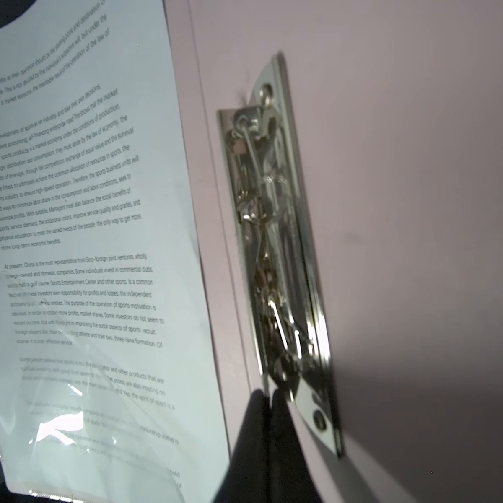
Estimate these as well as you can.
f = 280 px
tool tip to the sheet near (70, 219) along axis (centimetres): 9.5
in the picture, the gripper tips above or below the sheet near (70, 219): below
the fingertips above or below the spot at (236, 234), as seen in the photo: below
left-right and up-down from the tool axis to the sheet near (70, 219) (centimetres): left 11.5 and up 2.5
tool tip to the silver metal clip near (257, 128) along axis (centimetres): 3.5
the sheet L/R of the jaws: left
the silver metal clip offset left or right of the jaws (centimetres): left 0.2
